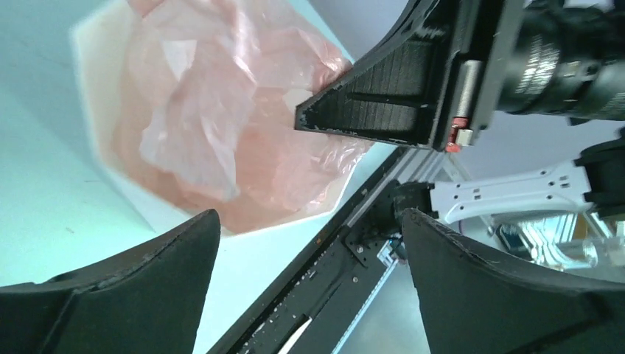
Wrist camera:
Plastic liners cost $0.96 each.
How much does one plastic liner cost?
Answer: One plastic liner costs $0.96.
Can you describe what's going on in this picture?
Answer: A black robot gripper reaches toward crumpled, translucent pinkish plastic in a white open box on a pale blue-green surface. Two dark gripper fingers frame the bottom of the view, and a white and black mechanical arm is visible on the right. The background on the right is blurry, with some indistinct clutter.
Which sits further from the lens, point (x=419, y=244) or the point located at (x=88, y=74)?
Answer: point located at (x=88, y=74)
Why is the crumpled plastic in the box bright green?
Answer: It's pale pink, not green.
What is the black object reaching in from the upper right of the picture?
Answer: Another robot gripper arm
